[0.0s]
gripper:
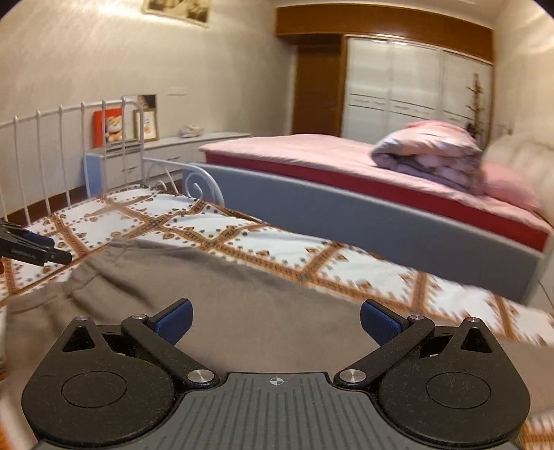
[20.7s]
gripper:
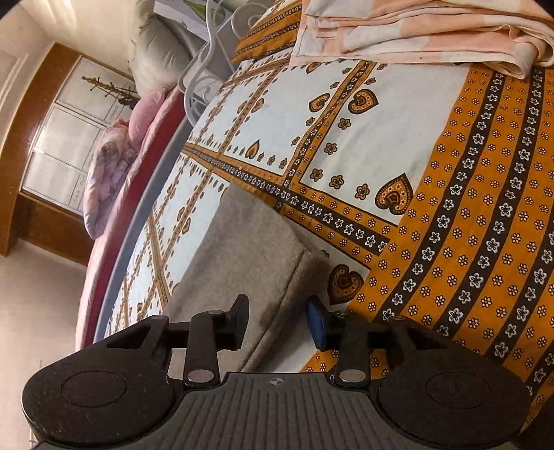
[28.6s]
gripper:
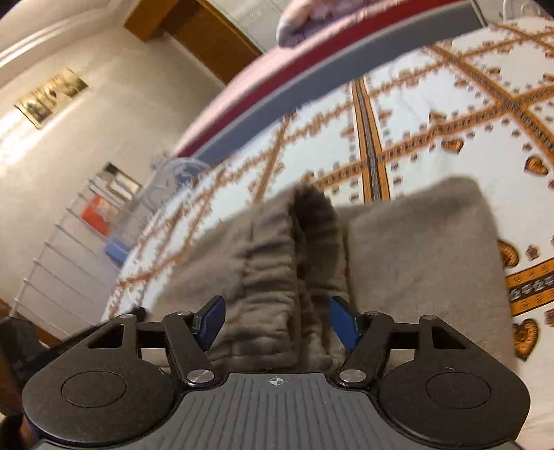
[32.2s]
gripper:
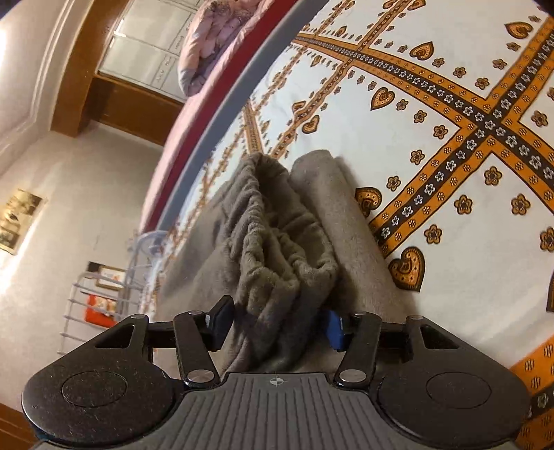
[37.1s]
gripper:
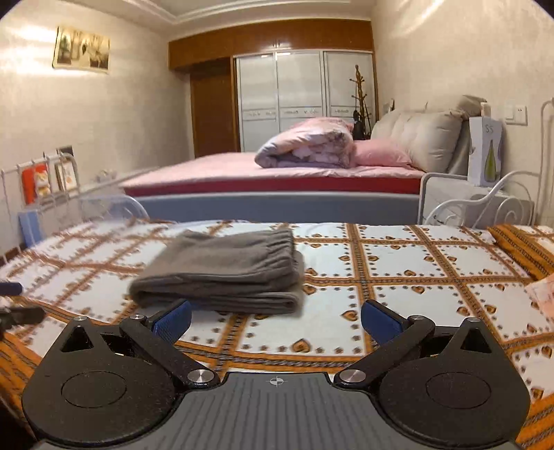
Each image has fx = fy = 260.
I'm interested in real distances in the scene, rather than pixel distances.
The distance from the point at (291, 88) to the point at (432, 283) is 382 centimeters.
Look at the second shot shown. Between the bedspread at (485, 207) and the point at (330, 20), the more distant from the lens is the point at (330, 20).
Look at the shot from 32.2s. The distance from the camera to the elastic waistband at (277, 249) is 14 centimeters.
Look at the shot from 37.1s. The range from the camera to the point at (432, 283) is 41 centimeters.
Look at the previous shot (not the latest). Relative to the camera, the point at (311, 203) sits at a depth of 17 centimeters.
